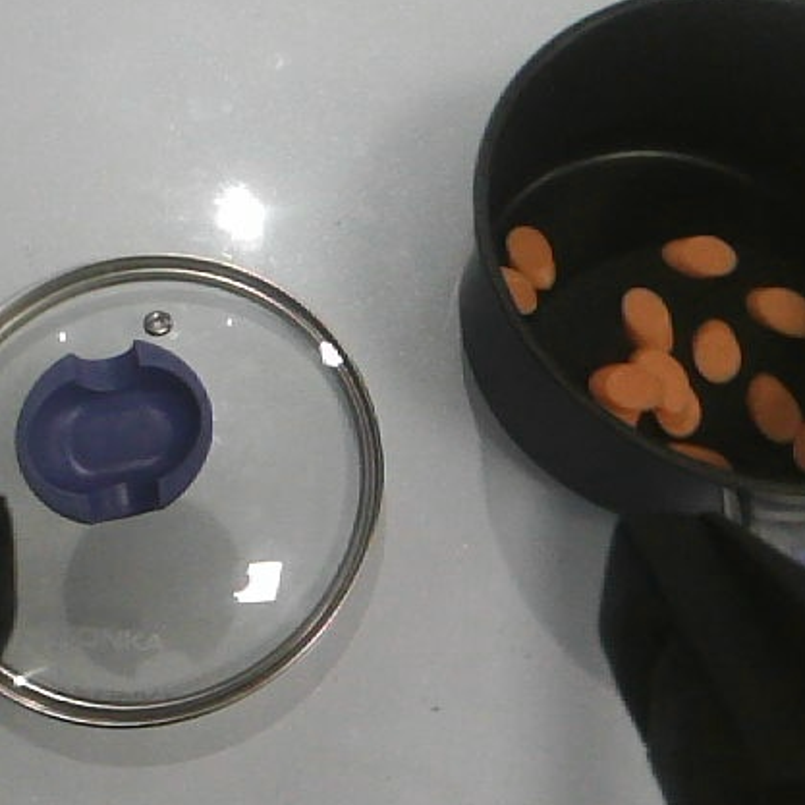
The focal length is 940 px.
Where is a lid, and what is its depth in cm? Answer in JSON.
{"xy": [166, 419], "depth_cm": 30.2}
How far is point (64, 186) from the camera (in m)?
0.391
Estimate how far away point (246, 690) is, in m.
0.316
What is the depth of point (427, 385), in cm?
35.8
